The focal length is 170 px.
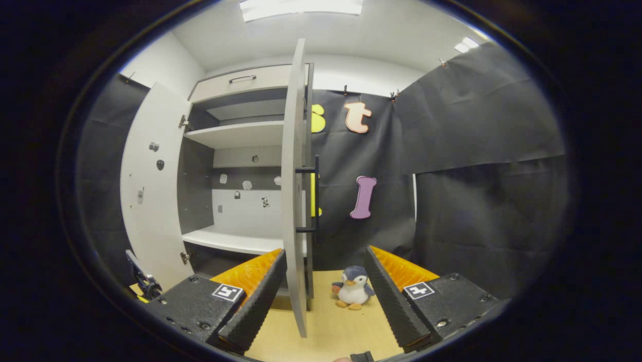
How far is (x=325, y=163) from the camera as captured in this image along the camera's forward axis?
3.471ft

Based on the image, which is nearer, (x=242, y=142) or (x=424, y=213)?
(x=242, y=142)

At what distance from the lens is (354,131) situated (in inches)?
42.27

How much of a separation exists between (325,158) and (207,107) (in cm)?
77.9

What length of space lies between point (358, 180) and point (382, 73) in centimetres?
131.7

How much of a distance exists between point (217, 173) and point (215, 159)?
82 mm

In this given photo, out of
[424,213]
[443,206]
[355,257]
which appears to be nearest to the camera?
[443,206]

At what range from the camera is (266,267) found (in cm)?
11.1

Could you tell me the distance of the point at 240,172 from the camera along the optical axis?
0.756 m

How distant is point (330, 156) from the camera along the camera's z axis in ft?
3.475

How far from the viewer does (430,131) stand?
74.6cm

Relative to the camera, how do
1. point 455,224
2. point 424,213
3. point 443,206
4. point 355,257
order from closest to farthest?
1. point 455,224
2. point 443,206
3. point 424,213
4. point 355,257

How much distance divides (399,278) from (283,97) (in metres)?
0.696

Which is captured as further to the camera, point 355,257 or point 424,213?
point 355,257

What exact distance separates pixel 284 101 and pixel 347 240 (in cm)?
102.5

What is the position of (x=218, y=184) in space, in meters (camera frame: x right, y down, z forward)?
(-0.534, 0.017, 0.737)

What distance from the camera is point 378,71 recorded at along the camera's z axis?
4.122 ft

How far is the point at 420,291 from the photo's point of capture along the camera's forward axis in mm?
58

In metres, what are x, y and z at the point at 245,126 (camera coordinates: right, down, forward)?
(-0.245, -0.199, 0.464)

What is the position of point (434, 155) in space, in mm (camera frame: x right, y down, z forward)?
(620, -164, 731)

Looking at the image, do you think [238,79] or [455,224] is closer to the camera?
[238,79]

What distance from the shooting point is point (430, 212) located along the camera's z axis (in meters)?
0.769

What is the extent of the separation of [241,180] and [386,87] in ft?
4.795
